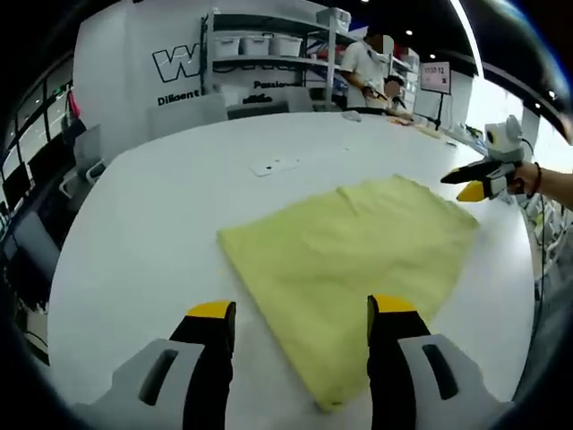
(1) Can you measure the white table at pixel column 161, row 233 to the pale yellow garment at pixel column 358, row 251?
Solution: approximately 0.249 m
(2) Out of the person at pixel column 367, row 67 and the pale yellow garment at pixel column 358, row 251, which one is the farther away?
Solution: the person
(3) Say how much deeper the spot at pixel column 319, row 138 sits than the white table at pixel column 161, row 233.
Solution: approximately 0.328 m
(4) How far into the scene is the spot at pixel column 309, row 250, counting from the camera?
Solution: approximately 0.195 m
